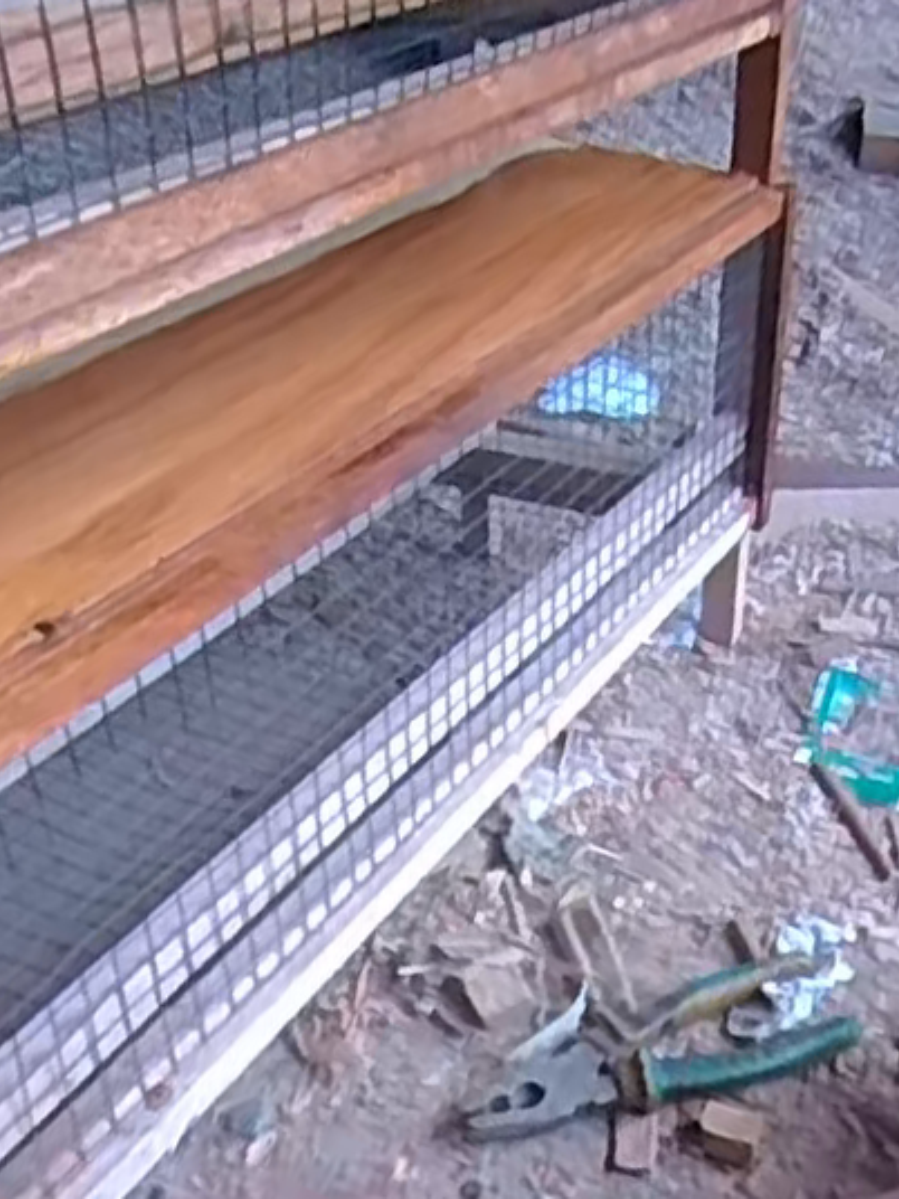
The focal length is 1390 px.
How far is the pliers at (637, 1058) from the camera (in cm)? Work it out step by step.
Edge pixels: (458, 1129), (853, 1017)
Real size across the view ≈ 19.6 cm
Apparent size = √((853 - 458)² + (1129 - 1017)²) = 411 px
Depth = focal length × real size / apparent size = 1390 × 19.6 / 411 = 66.3 cm
